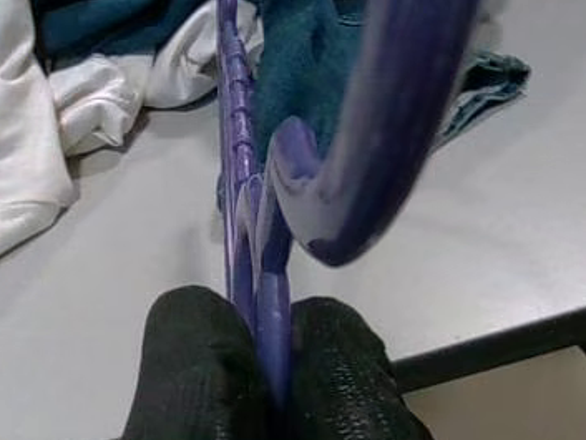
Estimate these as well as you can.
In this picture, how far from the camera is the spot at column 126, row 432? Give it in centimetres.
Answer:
The spot at column 126, row 432 appears at a camera distance of 6 centimetres.
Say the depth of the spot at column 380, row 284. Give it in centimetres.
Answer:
In this image, the depth of the spot at column 380, row 284 is roughly 24 centimetres.
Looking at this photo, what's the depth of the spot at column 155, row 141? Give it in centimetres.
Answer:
Looking through the camera, the spot at column 155, row 141 is about 33 centimetres away.
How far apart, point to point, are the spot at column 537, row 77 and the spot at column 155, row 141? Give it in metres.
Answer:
The distance separating the spot at column 537, row 77 and the spot at column 155, row 141 is roughly 0.18 metres.
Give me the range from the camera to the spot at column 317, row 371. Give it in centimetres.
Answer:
From the viewpoint of this photo, the spot at column 317, row 371 is 7 centimetres away.
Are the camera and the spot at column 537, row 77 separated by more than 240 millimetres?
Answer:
Yep
